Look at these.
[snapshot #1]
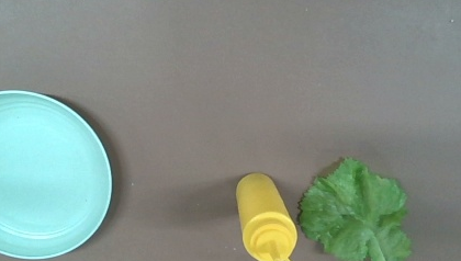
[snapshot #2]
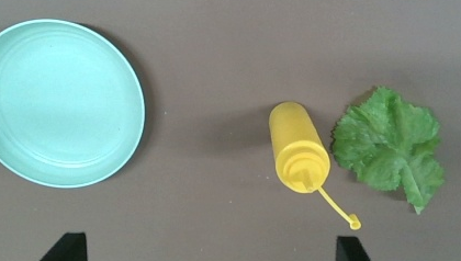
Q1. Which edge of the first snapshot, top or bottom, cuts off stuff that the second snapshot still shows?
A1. Bottom.

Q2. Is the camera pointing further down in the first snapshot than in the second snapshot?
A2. No.

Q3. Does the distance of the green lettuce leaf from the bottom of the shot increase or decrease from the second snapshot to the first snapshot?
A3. Decrease.

